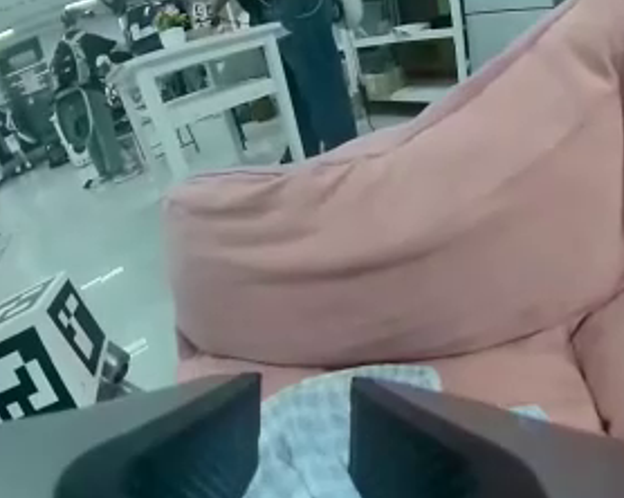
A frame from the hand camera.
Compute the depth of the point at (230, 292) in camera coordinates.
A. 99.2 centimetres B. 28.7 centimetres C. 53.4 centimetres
B. 28.7 centimetres
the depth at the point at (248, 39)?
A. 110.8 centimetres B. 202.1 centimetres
A. 110.8 centimetres
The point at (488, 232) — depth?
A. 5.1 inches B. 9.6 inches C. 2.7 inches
B. 9.6 inches
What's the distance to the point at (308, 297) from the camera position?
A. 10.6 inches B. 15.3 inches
A. 10.6 inches
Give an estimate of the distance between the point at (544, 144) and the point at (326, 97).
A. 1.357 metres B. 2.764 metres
A. 1.357 metres
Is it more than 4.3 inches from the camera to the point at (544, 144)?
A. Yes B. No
A. Yes
